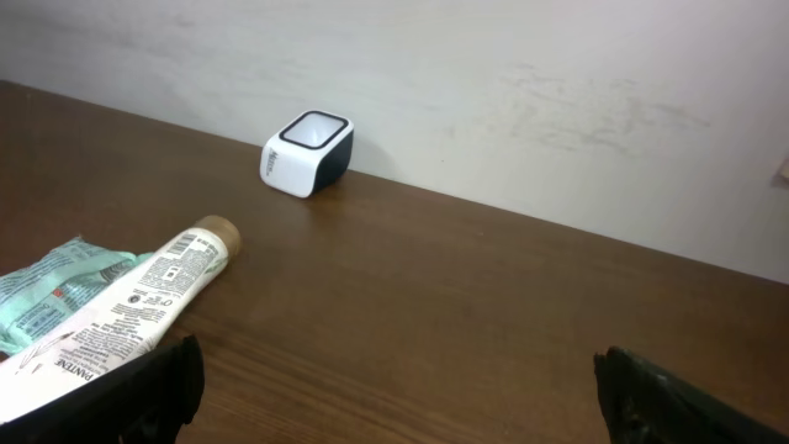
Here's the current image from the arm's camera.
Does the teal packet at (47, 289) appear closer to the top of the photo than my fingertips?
Yes.
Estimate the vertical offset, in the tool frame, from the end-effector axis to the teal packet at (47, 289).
8.4 cm down.
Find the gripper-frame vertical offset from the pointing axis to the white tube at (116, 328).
10.5 cm down.
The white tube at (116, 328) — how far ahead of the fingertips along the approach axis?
13.8 cm.
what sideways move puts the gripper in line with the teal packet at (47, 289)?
23.6 cm left.
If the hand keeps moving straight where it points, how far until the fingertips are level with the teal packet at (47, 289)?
15.3 cm.
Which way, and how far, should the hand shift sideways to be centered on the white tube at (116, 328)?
18.5 cm left.
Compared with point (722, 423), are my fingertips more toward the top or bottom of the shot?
Top.
